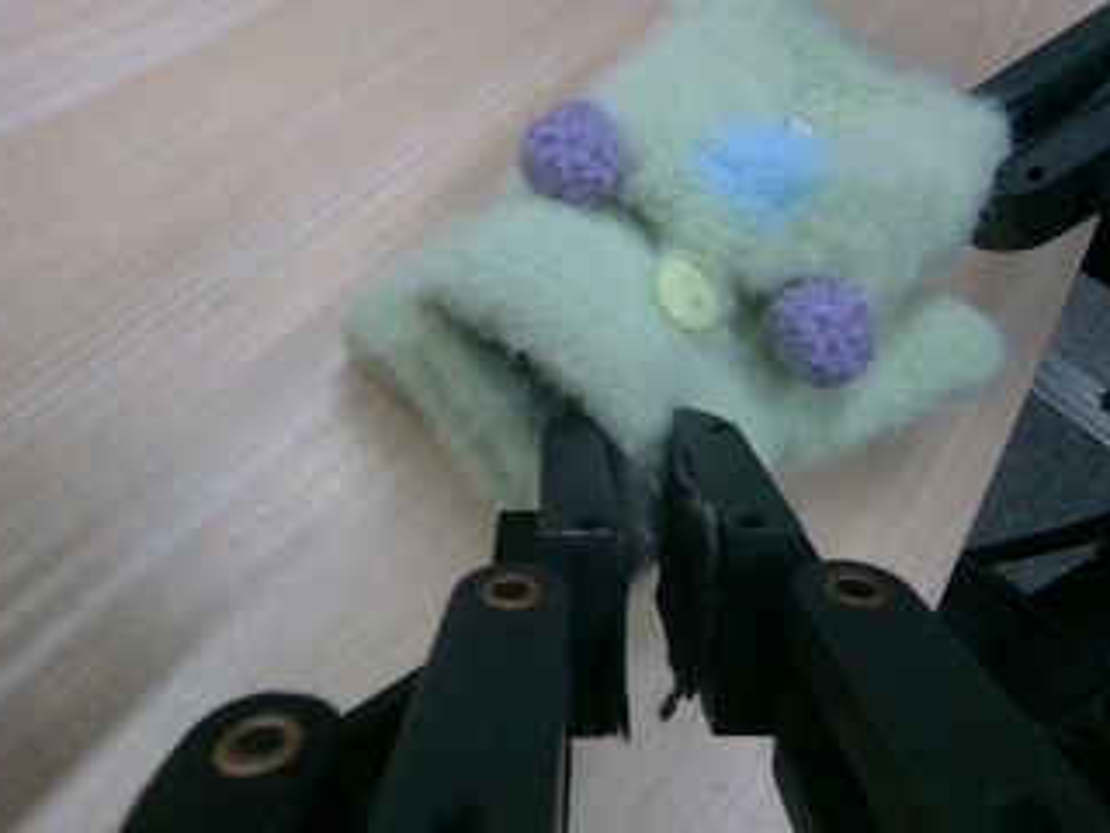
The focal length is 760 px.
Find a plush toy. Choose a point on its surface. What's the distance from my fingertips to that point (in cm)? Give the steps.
Where the fingertips would meet: pixel (640, 466), depth ≈ 11.4 cm
Plush toy: pixel (702, 251), depth ≈ 10.0 cm
Ahead = object depth - fingertip depth = 10.0 - 11.4 = -1.4 cm
Right of the fingertips ≈ 0.7 cm
Down from the fingertips ≈ -2.9 cm
Total distance = sqrt(ahead^2 + right^2 + down^2) = sqrt((-1.4)^2 + 0.7^2 + (-2.9)^2) = 3.3 cm
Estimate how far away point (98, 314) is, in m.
0.127
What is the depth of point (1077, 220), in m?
0.140
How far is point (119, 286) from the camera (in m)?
0.130
